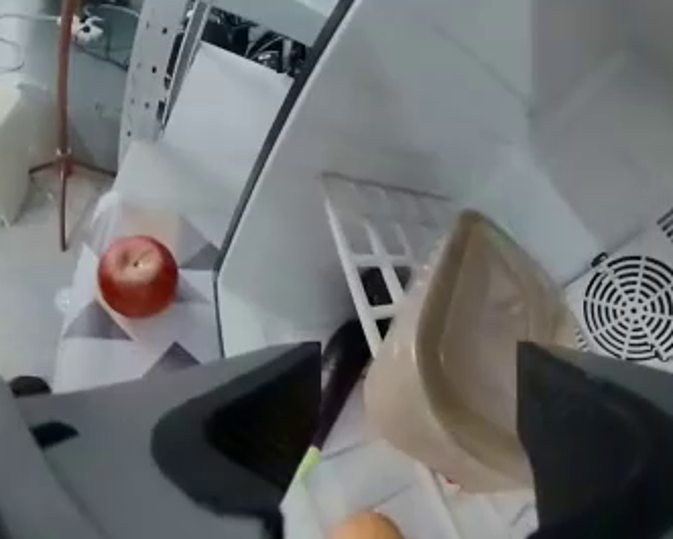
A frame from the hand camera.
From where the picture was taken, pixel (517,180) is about 236 millimeters away.
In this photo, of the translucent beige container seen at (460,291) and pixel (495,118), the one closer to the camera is the translucent beige container seen at (460,291).
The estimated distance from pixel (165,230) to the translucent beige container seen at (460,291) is 375 millimeters.
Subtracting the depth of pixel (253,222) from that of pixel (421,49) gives -112 millimeters.
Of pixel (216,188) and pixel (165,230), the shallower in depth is pixel (165,230).
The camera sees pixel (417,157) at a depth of 221 millimeters.
